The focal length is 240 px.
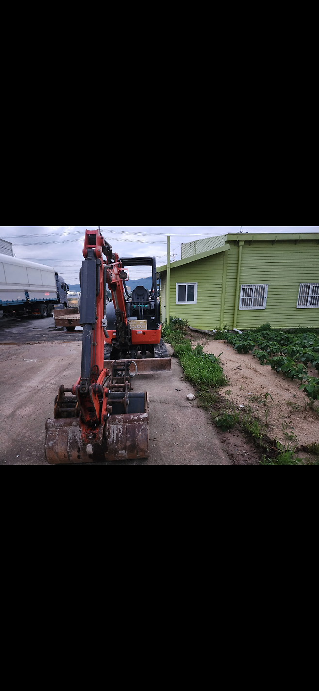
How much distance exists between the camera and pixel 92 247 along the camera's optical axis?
10.0 feet

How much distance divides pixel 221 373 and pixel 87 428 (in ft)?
12.9

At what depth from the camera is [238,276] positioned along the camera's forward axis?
35.3 feet

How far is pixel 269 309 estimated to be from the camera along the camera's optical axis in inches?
448

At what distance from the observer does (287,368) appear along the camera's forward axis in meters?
5.64

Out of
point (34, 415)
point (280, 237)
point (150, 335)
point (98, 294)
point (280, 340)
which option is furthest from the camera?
point (280, 237)

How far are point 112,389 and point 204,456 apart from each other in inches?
71.0

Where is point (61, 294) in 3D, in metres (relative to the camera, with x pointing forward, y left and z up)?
(22.09, 8.94, 4.66)

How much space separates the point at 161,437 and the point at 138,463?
2.11 ft

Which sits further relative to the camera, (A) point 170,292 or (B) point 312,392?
(A) point 170,292

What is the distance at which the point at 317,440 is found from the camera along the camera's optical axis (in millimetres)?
3670

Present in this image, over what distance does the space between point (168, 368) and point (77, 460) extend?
347 cm

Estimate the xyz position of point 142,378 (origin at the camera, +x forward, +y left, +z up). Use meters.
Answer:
(6.07, 0.42, -0.82)

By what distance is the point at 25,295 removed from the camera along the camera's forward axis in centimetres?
1634

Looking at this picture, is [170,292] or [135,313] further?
[170,292]

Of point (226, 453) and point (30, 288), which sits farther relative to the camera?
point (30, 288)

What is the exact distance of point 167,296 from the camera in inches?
425

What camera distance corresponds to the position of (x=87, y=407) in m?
2.80

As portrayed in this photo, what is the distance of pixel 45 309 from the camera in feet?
62.5

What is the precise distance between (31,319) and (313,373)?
19.1 metres

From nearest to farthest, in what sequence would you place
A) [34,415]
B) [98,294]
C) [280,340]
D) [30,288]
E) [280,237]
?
[98,294]
[34,415]
[280,340]
[280,237]
[30,288]

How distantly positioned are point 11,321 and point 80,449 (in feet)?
58.9

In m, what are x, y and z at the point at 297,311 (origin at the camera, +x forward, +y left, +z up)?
(11.43, -6.52, 1.61)
